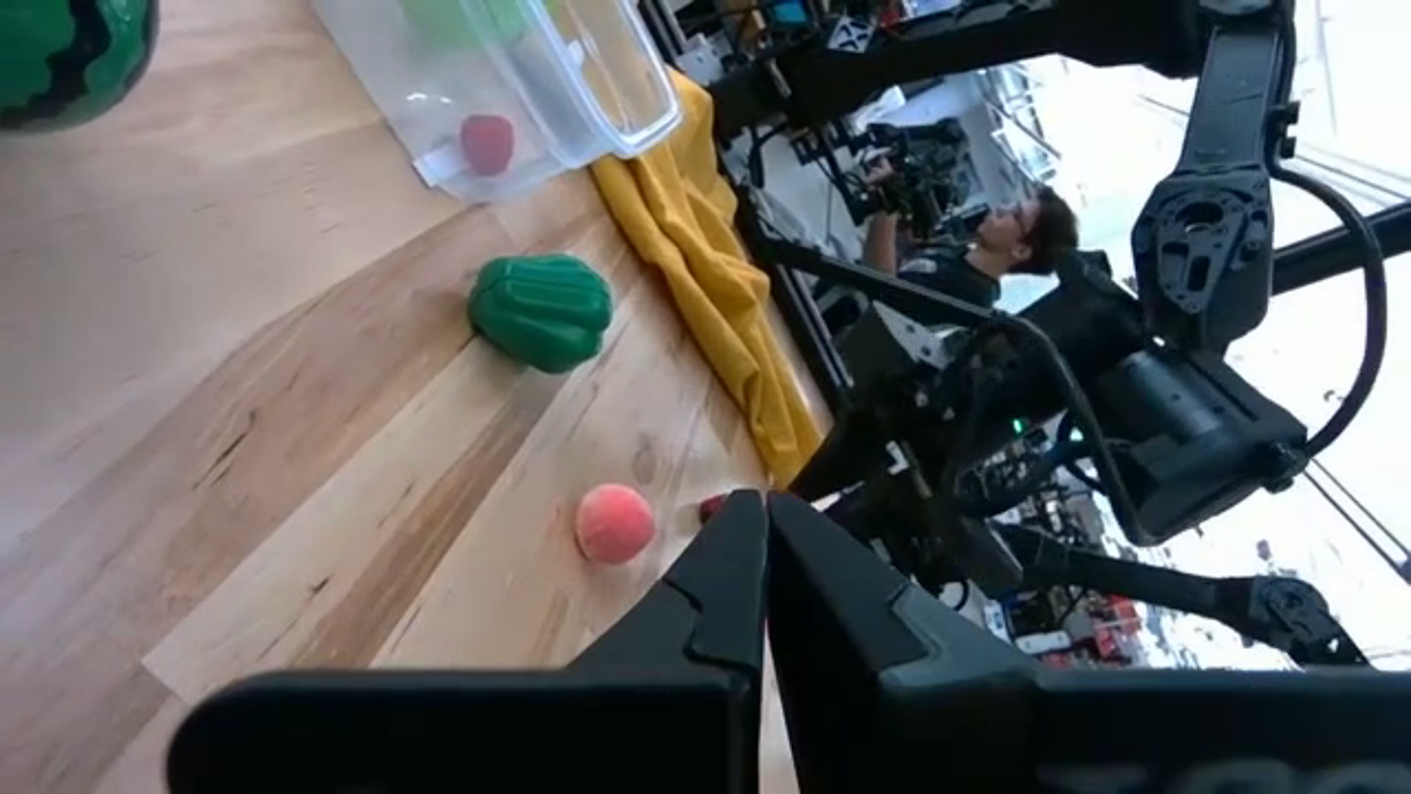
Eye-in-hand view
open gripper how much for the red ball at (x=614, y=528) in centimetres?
3.3

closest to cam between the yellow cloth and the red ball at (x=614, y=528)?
red ball

